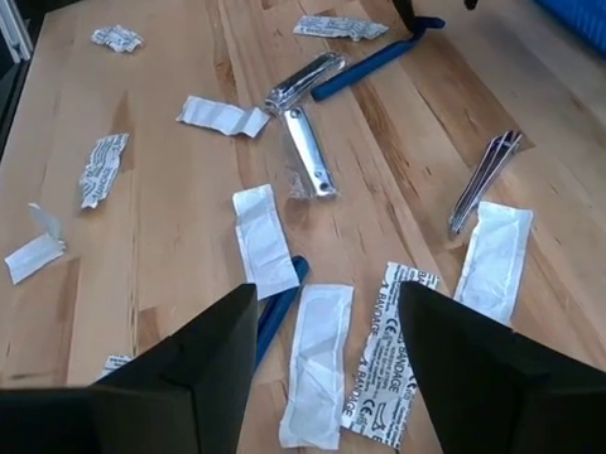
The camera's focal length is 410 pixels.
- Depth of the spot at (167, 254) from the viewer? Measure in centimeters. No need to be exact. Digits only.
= 27
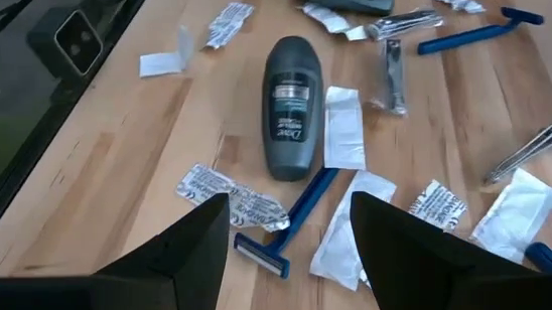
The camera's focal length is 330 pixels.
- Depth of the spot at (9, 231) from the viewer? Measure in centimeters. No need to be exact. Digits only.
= 21
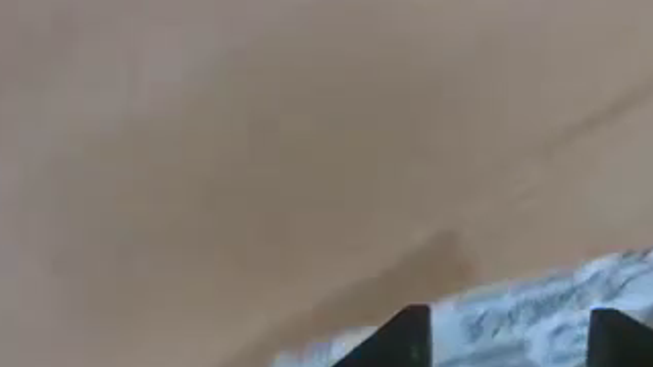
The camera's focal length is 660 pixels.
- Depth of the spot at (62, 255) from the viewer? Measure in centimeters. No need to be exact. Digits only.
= 13
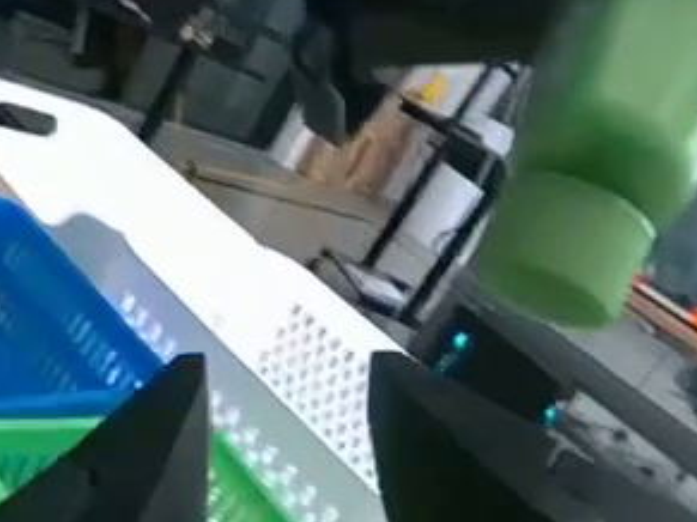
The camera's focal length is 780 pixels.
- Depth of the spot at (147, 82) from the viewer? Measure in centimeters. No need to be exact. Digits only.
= 360
